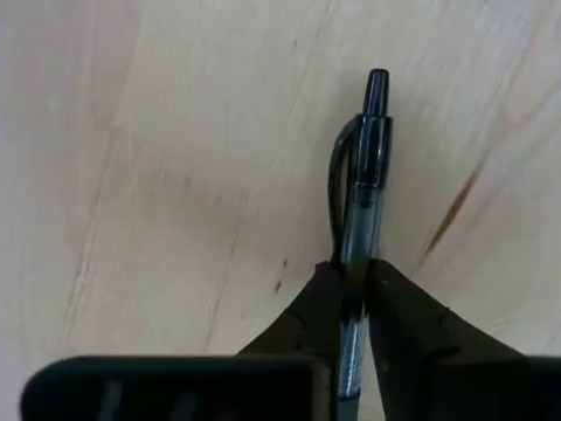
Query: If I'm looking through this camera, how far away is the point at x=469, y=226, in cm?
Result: 9.4
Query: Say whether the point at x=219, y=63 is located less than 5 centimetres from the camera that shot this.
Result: no
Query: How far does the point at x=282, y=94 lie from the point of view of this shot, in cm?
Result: 9.6
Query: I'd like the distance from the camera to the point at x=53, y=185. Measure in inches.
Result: 4.4
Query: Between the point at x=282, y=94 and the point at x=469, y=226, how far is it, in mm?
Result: 59
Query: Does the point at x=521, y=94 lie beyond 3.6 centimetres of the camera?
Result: yes
